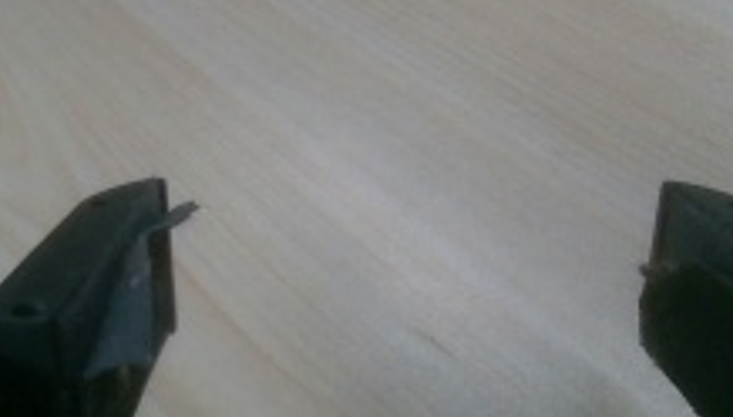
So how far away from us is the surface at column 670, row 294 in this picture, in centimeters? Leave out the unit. 9.4
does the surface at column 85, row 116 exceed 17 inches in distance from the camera No
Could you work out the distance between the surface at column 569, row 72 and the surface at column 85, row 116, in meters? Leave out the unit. 0.116
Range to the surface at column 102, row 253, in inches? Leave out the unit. 3.0
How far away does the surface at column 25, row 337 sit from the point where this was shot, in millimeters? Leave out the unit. 63
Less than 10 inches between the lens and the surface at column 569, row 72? Yes
